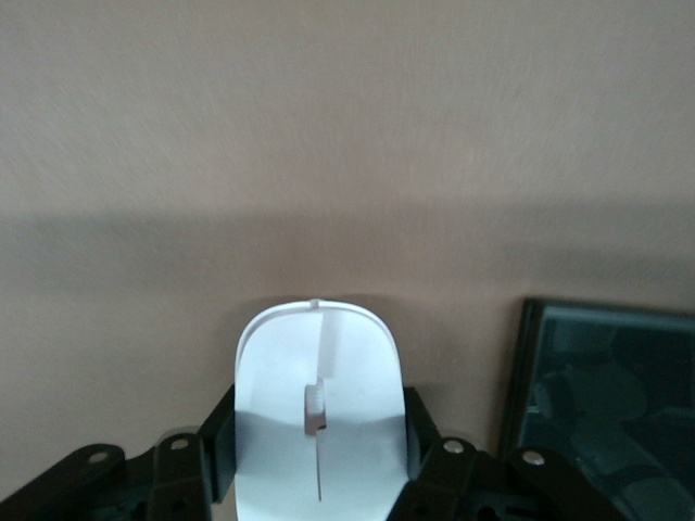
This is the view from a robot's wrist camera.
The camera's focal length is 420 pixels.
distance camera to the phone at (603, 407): 148 millimetres.
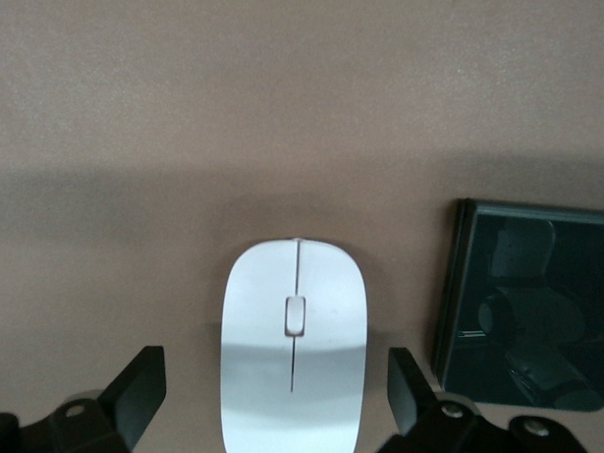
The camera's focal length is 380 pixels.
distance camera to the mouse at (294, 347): 144 millimetres.
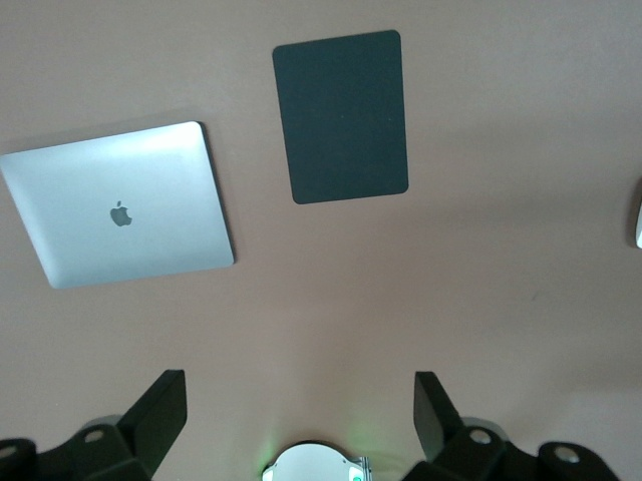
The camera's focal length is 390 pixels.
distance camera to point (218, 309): 625 millimetres.
